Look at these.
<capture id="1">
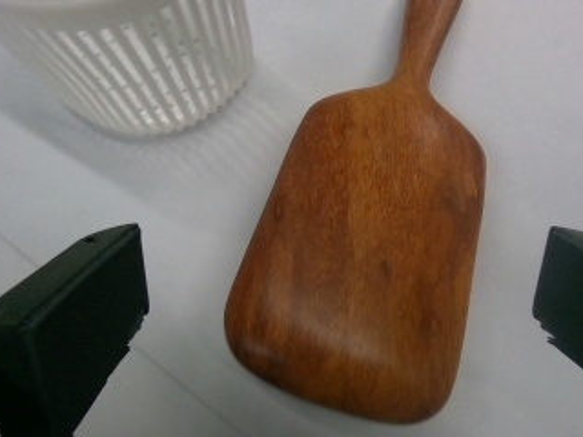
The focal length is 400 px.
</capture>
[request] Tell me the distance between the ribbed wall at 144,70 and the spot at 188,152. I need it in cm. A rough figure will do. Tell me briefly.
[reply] Looks like 6 centimetres.
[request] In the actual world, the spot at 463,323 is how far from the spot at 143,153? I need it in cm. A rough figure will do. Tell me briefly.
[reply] 17 centimetres
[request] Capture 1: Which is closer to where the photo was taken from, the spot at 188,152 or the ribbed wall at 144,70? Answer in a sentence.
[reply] The ribbed wall at 144,70 is closer.
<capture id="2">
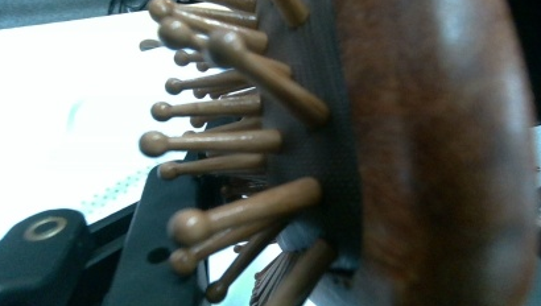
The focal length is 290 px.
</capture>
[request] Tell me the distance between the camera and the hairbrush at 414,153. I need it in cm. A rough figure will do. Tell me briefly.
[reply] About 5 centimetres.
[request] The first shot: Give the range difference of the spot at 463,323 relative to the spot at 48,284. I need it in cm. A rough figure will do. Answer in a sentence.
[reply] The spot at 463,323 sits 7 centimetres further back.
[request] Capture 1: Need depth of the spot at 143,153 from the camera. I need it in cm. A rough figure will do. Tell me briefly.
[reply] About 21 centimetres from the camera.
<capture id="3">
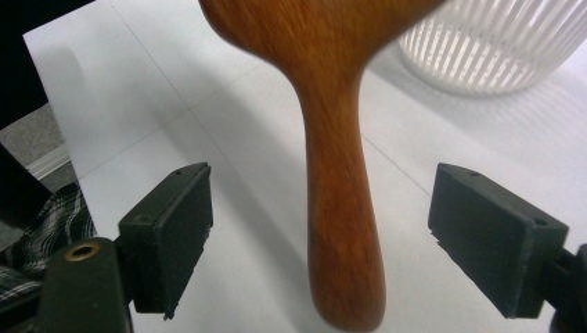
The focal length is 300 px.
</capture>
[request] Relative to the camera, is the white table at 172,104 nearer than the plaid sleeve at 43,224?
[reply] Yep.
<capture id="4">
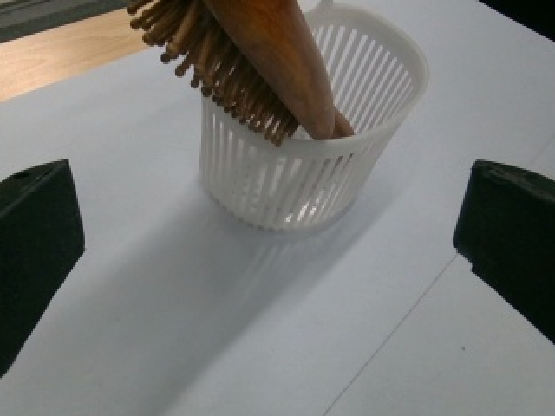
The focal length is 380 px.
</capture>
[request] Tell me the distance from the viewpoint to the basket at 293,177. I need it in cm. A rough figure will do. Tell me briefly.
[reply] About 20 centimetres from the camera.
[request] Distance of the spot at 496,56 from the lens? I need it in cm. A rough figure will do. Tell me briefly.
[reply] Somewhere near 44 centimetres.
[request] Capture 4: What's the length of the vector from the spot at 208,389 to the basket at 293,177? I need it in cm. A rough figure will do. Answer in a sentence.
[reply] They're about 12 centimetres apart.
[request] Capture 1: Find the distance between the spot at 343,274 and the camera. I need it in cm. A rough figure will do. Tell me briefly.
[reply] Somewhere near 14 centimetres.
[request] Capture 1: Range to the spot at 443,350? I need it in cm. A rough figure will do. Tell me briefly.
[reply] Around 13 centimetres.
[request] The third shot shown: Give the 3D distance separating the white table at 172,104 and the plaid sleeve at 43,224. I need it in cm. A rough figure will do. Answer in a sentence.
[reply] It comes to 20 centimetres.
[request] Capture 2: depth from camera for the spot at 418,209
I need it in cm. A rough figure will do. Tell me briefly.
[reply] Roughly 5 centimetres from the viewpoint.
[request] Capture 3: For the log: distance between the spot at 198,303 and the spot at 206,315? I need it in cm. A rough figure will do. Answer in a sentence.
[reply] They're about 1 centimetre apart.
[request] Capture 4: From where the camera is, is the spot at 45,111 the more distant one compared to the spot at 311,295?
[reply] Yep.
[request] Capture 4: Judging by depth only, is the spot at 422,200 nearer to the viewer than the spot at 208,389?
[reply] Nope.
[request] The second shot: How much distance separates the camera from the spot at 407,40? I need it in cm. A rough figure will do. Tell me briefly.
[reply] Depth: 5 centimetres.
